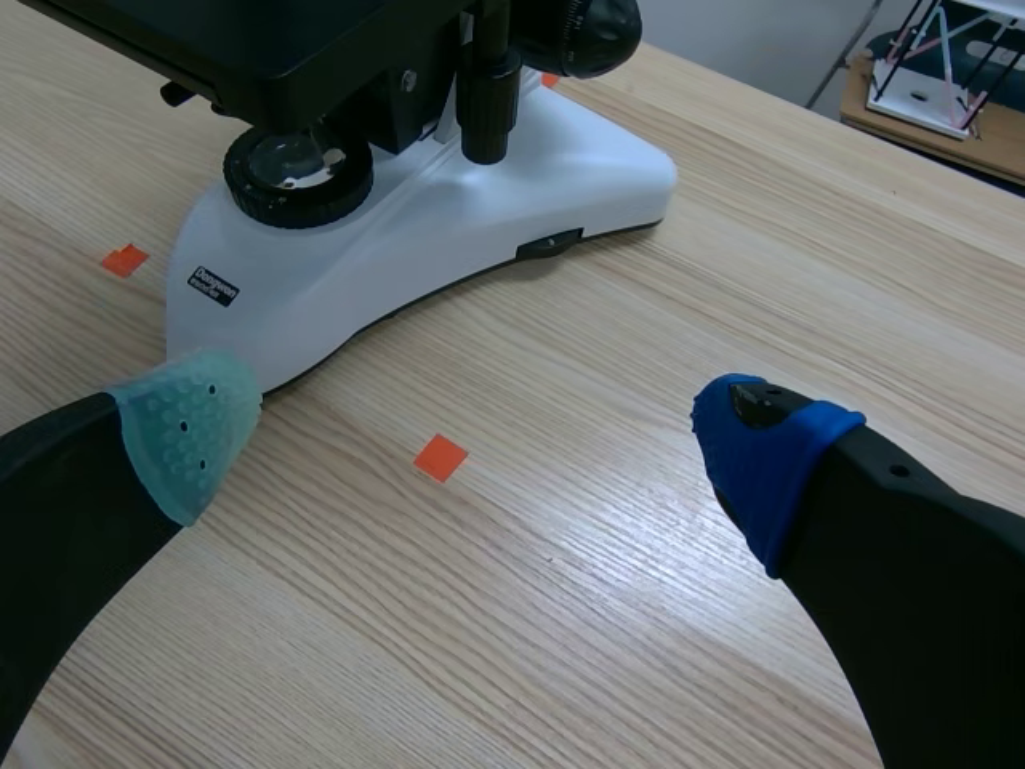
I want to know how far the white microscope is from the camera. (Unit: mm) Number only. 290
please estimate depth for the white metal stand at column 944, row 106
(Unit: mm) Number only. 977
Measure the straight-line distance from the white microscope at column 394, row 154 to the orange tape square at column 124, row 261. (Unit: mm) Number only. 174
